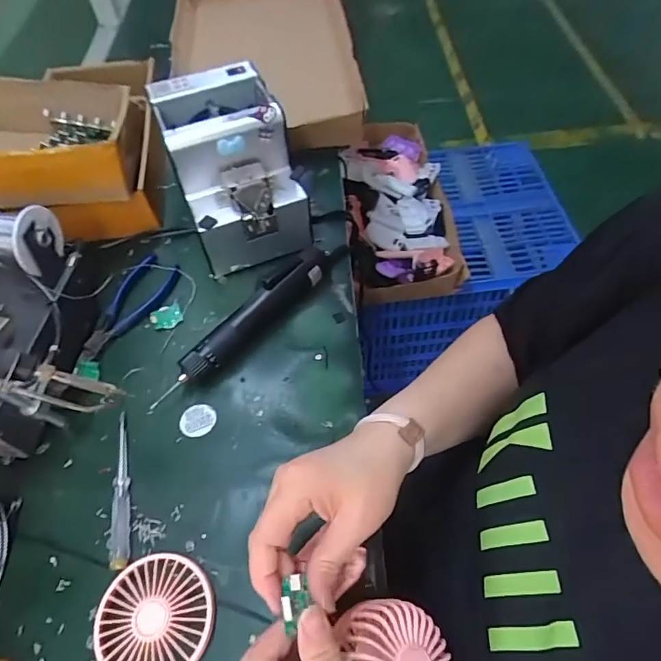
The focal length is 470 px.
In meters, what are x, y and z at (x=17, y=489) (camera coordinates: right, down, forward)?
(-0.280, 0.142, 0.418)

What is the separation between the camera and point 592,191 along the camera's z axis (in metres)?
1.940

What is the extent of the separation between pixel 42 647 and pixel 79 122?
58.6 centimetres

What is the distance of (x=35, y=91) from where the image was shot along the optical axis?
1.938 feet

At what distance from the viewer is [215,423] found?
450 mm

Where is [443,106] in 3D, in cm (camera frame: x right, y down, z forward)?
(50.1, -99.7, 207.5)

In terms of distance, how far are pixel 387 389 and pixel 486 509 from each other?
925 mm

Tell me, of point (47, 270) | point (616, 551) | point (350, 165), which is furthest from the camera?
point (350, 165)

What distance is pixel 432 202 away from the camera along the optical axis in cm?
102.1

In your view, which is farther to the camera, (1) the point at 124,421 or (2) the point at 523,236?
(2) the point at 523,236

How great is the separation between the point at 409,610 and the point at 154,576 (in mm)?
200

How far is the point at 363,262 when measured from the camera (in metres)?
0.897

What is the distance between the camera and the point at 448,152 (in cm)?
116.2

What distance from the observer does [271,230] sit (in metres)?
0.519

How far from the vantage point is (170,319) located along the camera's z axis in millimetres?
510

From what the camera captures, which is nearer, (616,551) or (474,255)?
(616,551)

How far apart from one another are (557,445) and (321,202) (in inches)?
17.59

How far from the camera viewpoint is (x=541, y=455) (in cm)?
27.8

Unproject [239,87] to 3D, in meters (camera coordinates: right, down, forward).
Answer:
(-0.103, -0.274, 0.527)

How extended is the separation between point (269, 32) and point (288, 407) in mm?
1059

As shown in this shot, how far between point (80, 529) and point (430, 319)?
0.789 metres

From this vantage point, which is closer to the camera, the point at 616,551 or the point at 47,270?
the point at 616,551

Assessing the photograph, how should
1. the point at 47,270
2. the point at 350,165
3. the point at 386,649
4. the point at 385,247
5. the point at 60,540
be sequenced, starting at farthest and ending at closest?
the point at 350,165 → the point at 385,247 → the point at 47,270 → the point at 60,540 → the point at 386,649
